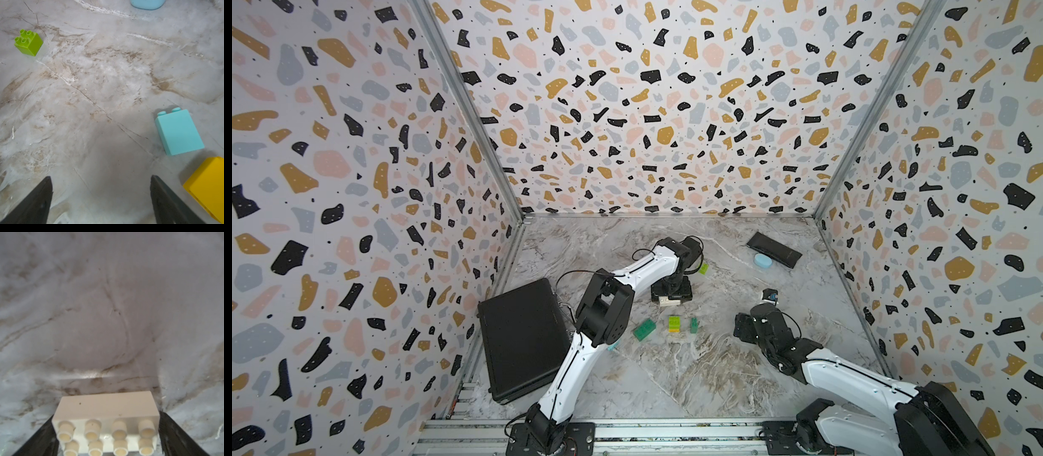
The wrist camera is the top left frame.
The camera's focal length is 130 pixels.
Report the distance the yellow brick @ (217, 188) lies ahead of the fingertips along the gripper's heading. About 0.7 centimetres.
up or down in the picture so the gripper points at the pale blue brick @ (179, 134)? Up.
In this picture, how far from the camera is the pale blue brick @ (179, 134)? About 12.7 centimetres.
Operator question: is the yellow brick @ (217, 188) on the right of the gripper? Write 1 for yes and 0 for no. 1
